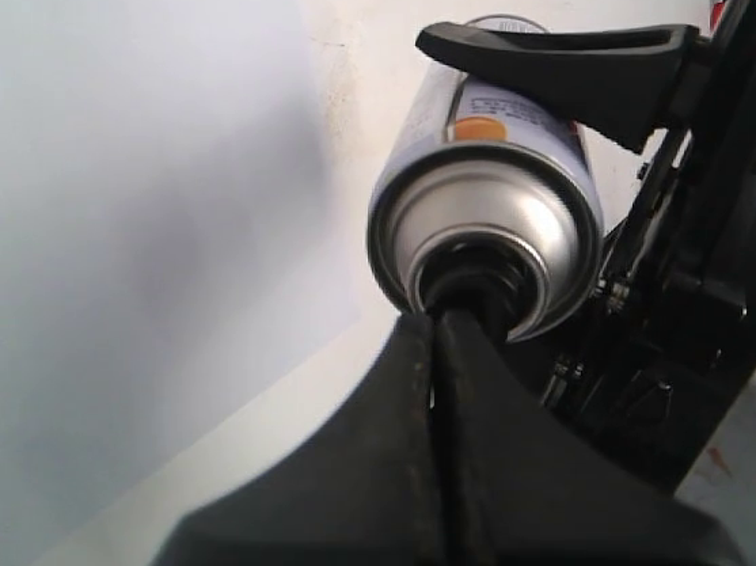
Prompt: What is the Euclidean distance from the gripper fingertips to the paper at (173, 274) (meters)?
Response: 0.164

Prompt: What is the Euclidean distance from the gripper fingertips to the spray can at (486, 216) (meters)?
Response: 0.049

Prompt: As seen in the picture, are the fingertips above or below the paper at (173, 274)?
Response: below

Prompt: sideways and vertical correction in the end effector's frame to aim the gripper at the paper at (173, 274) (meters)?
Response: 0.098 left, then 0.039 down

